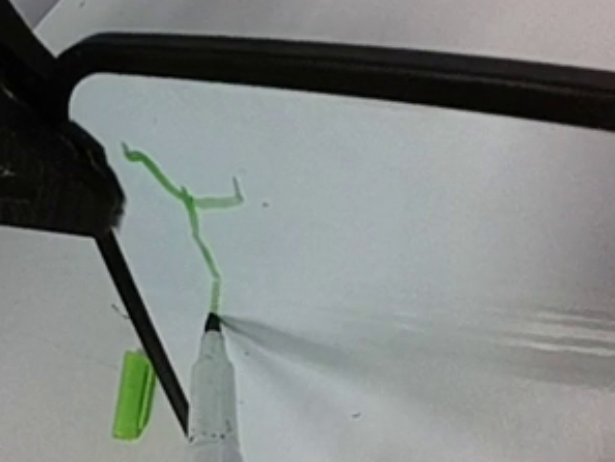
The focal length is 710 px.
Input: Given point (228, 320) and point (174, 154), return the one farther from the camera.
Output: Point (228, 320)
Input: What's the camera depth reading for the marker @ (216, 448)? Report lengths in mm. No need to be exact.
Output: 106 mm
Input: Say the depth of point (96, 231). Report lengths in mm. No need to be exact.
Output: 135 mm
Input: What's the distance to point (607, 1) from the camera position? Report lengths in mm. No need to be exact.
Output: 340 mm
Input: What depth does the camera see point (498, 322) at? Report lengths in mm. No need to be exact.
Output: 115 mm
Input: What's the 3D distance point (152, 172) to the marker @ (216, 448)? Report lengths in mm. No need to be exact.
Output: 49 mm
